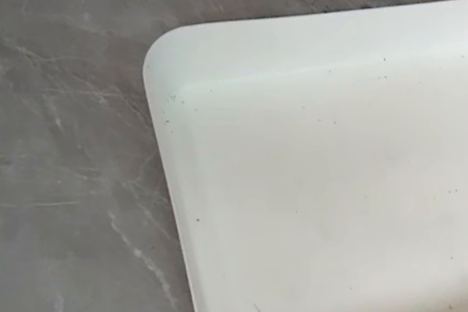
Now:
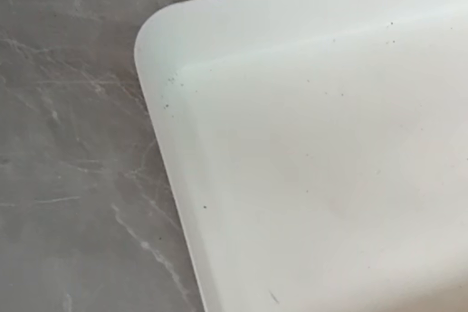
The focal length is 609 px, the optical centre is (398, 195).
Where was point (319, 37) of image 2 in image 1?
[315, 67]
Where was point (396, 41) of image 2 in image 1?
[388, 76]
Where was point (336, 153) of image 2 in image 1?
[326, 177]
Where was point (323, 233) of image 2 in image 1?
[309, 253]
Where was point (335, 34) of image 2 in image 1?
[331, 66]
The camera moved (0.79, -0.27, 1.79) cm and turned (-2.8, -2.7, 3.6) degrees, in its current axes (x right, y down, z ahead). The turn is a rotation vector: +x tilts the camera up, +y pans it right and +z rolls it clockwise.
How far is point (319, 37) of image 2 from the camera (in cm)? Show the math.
Same point in image 1: (315, 67)
Lens distortion: small, but non-square pixels can throw off triangulation
Depth ≈ 35.0 cm
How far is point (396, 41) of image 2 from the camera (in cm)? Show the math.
Same point in image 1: (388, 76)
Lens distortion: small, but non-square pixels can throw off triangulation
Depth ≈ 36.3 cm
